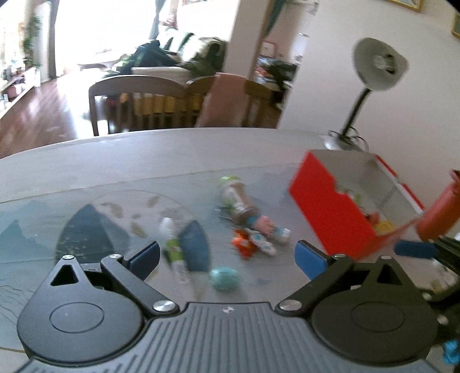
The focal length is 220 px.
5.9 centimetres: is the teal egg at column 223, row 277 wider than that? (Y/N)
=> N
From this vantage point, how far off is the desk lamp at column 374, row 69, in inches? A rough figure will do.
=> 15 inches
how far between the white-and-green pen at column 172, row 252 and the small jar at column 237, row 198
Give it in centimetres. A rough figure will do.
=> 13 centimetres
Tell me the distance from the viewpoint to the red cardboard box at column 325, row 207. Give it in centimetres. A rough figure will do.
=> 35 centimetres
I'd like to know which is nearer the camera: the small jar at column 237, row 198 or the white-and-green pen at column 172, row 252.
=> The white-and-green pen
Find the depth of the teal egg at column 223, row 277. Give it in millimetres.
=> 269 millimetres
